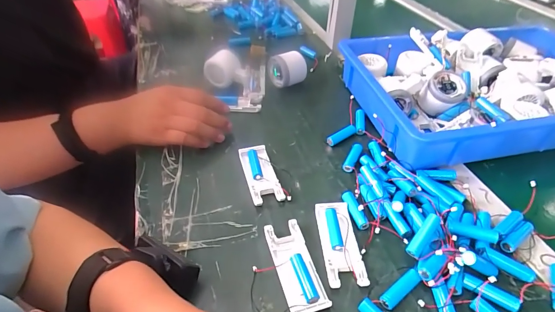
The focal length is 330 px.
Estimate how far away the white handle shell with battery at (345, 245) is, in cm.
37.1
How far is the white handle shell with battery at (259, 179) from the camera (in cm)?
44.9
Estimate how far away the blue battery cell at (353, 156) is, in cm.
47.7
